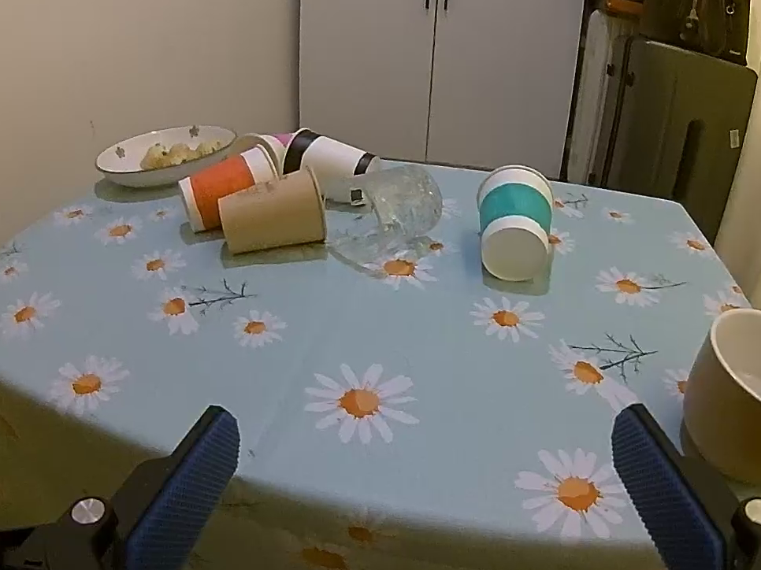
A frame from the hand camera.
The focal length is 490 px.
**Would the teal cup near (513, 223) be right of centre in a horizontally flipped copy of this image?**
no

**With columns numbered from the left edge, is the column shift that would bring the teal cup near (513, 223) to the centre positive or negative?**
negative

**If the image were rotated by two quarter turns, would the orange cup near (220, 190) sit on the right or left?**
right

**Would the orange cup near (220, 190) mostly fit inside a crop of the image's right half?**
no

